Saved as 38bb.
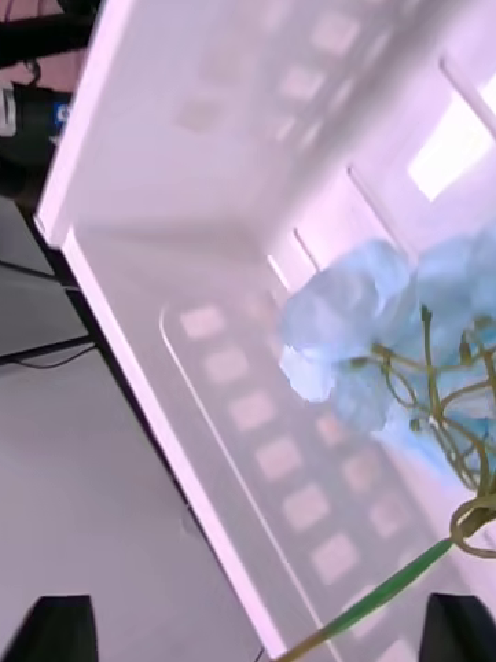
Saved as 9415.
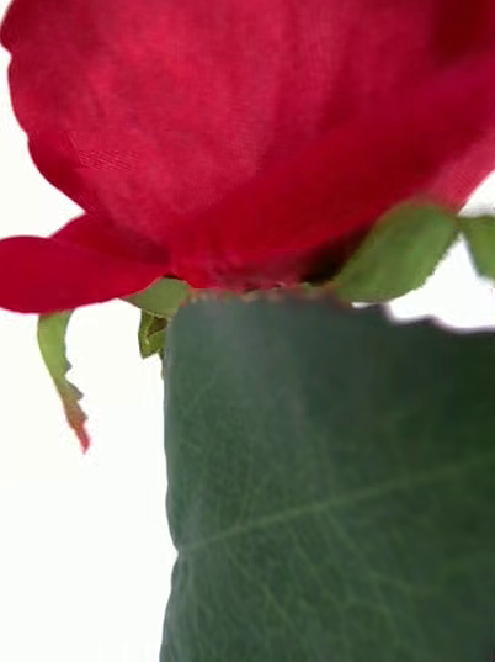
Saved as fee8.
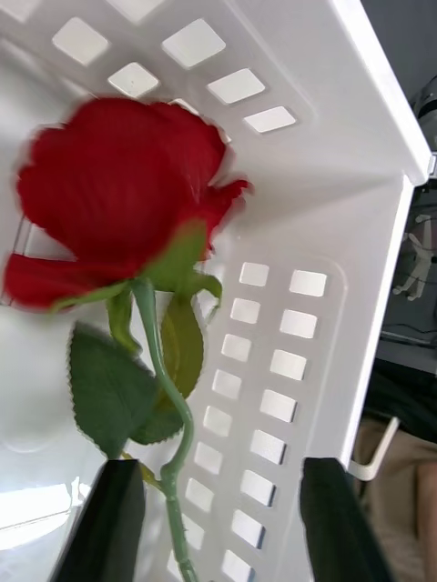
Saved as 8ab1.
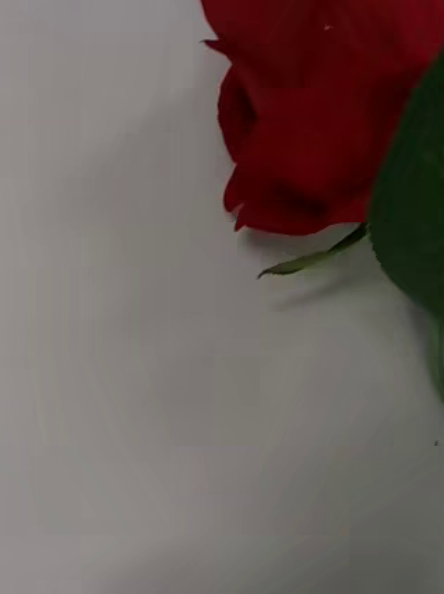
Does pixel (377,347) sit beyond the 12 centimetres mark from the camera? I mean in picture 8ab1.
Yes.
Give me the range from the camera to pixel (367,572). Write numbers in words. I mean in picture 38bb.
Twenty-four centimetres.
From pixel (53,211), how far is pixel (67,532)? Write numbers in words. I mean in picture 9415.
Twenty centimetres.
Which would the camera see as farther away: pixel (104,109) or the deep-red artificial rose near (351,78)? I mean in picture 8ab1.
Pixel (104,109).
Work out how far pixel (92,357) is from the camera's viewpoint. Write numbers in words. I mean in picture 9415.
Twenty-nine centimetres.
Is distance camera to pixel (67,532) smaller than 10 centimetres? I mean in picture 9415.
No.
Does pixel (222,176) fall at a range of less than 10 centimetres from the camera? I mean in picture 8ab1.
No.
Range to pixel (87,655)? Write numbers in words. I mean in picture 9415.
Thirty-one centimetres.
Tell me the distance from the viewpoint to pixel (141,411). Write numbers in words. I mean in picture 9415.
Thirty centimetres.
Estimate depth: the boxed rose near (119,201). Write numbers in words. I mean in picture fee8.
Thirteen centimetres.
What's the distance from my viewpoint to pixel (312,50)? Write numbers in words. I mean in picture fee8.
Twelve centimetres.
